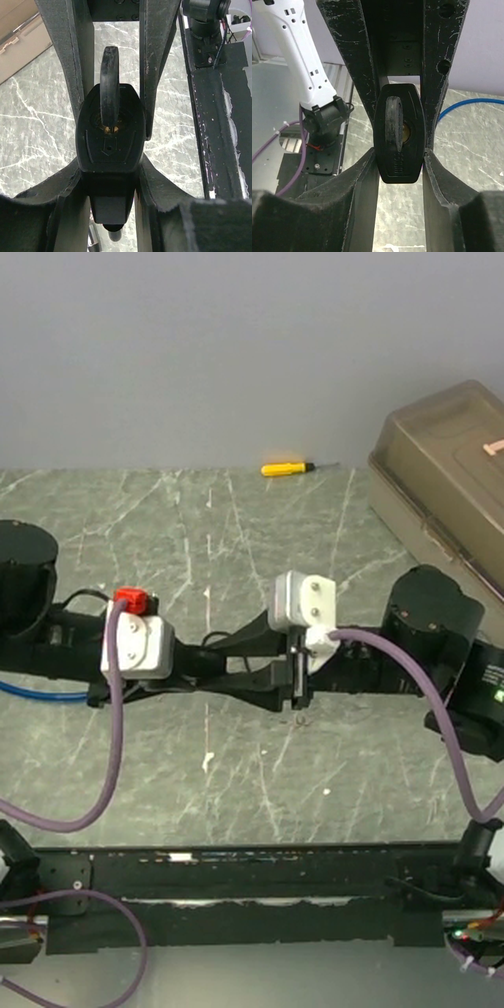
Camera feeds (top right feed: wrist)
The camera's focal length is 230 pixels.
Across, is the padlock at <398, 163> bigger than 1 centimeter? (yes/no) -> yes
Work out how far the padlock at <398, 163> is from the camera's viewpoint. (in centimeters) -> 12.8 centimeters
